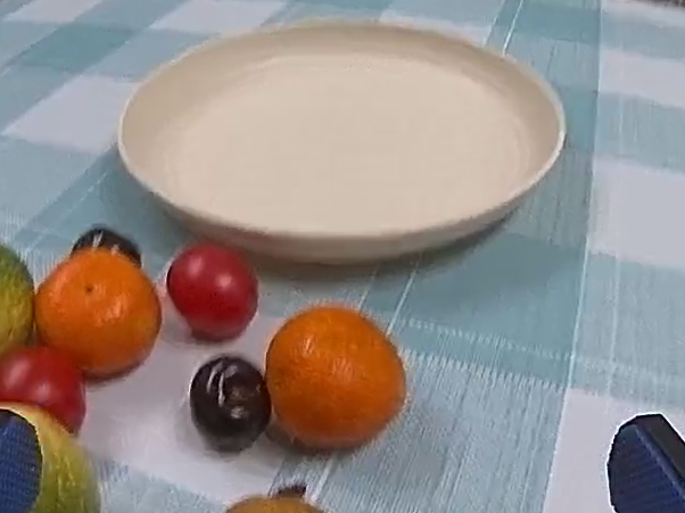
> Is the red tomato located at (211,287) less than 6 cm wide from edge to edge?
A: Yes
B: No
A
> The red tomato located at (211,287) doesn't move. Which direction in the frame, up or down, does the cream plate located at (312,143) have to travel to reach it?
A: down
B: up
A
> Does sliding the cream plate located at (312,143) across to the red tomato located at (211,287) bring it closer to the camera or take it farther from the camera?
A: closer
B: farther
A
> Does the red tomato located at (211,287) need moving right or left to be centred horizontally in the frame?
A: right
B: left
A
